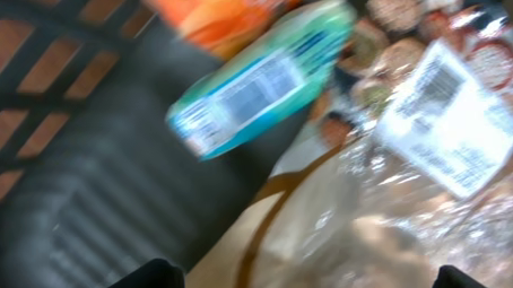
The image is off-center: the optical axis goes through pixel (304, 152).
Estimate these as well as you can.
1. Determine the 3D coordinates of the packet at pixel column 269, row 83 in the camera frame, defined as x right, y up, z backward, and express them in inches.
(-0.5, 1.0, -5.1)
